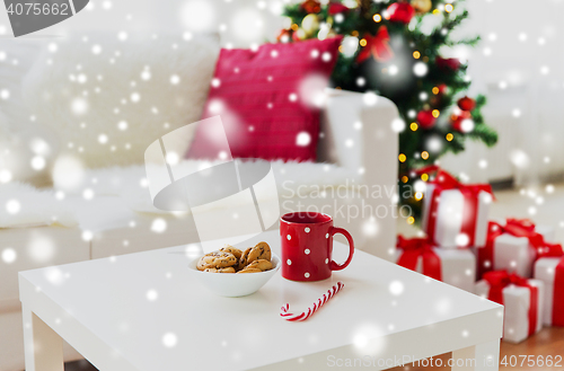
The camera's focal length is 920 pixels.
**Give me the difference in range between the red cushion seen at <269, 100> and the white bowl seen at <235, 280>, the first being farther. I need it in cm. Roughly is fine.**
85 centimeters

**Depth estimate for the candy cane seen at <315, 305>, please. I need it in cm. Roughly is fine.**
133 centimeters

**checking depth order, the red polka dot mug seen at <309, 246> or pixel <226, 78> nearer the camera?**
the red polka dot mug seen at <309, 246>

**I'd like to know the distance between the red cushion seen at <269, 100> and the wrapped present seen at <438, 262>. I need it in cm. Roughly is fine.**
55 centimeters

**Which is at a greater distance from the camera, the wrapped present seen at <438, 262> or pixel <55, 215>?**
the wrapped present seen at <438, 262>

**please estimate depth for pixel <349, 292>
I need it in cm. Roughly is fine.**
139 centimeters

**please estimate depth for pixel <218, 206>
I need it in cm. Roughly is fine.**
193 centimeters

